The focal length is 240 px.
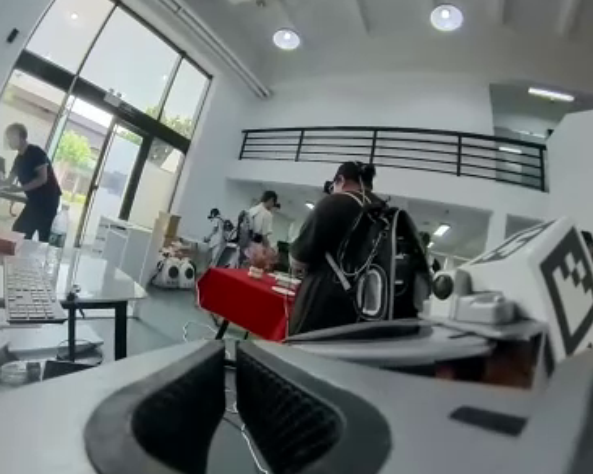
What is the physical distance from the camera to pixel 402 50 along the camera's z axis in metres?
4.336

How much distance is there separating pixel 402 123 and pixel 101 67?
5347 millimetres

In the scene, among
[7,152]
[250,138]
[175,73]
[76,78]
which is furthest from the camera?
[250,138]

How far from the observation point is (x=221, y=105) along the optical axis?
4.789 metres

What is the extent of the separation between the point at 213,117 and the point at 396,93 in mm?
3747

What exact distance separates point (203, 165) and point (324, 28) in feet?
12.924

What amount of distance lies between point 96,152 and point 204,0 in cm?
378.0

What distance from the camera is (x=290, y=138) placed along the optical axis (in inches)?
199.54

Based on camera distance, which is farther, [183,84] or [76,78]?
[183,84]

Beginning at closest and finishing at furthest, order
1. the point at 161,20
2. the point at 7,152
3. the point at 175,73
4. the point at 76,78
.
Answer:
1. the point at 7,152
2. the point at 76,78
3. the point at 161,20
4. the point at 175,73

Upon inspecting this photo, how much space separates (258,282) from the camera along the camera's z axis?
5.704 feet

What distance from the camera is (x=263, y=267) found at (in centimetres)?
188.5

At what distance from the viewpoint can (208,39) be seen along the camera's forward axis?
146.65 inches

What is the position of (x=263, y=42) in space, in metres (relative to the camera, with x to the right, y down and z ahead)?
(-0.525, -4.574, 4.813)

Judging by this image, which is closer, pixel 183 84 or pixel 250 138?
pixel 183 84

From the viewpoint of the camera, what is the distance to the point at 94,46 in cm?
235.8

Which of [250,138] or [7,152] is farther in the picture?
[250,138]

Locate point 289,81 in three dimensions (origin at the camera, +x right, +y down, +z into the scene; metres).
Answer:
(-0.008, -3.652, 5.242)

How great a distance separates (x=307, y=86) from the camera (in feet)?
16.610

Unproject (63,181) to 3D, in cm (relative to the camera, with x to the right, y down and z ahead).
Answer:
(-348.6, -83.1, 259.1)

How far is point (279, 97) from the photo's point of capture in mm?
5279

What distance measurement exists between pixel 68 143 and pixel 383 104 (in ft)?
18.423

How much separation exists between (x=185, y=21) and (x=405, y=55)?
14.371ft
